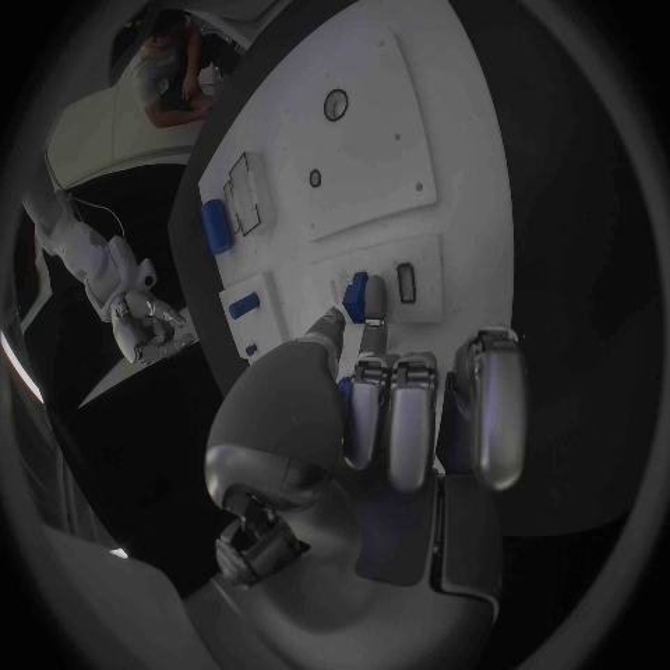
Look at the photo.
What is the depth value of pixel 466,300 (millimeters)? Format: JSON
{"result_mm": 117}
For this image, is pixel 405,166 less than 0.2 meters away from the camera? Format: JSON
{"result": true}
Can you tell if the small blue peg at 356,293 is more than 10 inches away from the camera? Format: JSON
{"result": false}
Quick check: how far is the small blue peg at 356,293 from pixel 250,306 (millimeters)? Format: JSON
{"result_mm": 148}
